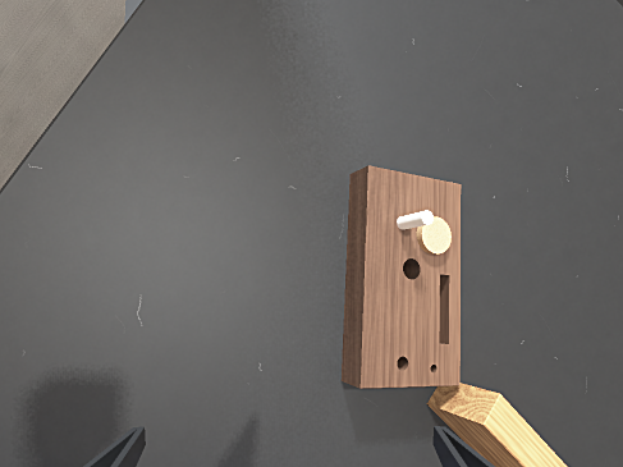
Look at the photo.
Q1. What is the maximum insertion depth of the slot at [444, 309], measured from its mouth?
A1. 1 centimetre

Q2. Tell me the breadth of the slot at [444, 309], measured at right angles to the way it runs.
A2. 1 centimetre

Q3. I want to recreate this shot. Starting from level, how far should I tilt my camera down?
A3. 64 deg

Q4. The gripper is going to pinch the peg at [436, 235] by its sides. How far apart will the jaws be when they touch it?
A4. 3 centimetres

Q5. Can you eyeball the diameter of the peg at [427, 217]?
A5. 1 centimetre

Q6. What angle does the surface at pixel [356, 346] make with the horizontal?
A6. 88 deg

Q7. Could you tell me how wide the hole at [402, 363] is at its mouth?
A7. 1 centimetre

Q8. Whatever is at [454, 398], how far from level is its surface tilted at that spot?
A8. 90 deg

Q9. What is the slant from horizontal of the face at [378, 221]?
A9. 0 deg

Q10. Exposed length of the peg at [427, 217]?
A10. 3 centimetres

